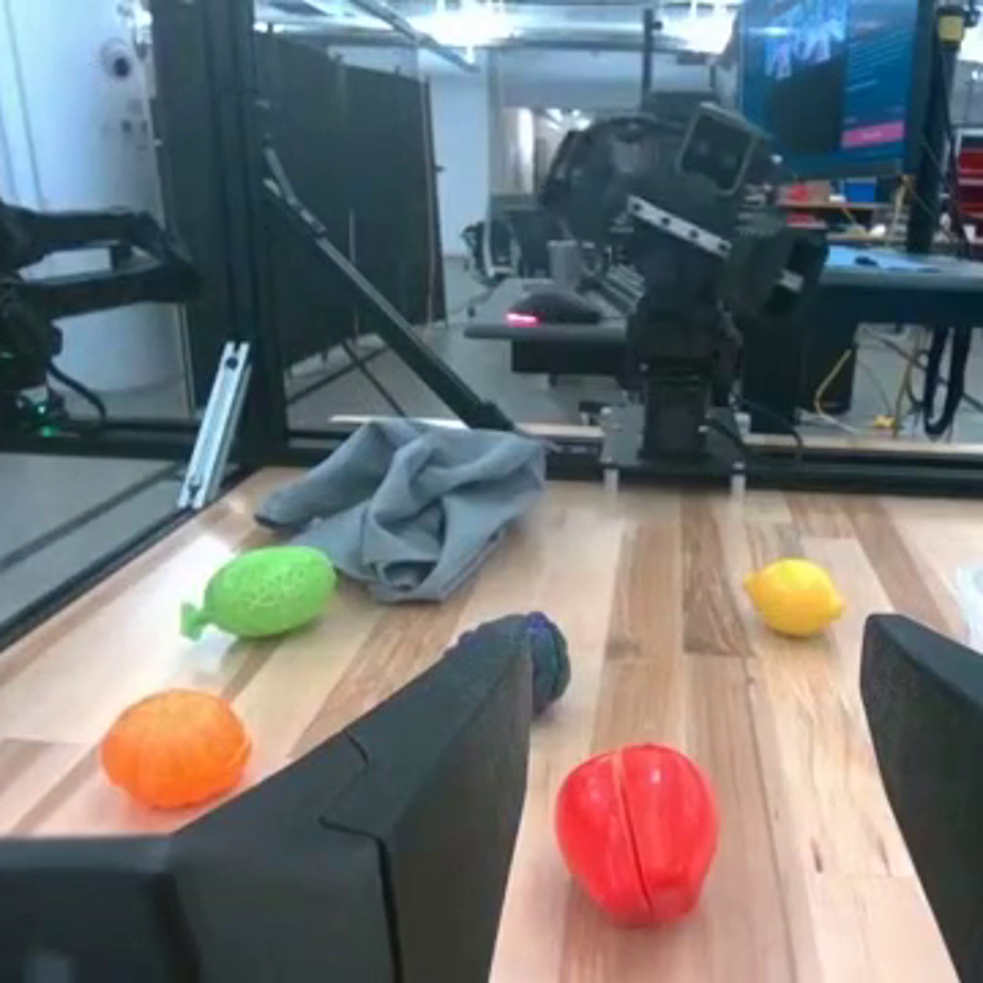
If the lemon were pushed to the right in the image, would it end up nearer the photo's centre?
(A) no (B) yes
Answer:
(A) no
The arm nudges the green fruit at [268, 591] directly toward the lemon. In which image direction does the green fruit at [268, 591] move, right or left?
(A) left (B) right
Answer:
(B) right
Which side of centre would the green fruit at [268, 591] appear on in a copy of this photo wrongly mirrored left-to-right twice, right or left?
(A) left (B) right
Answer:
(A) left
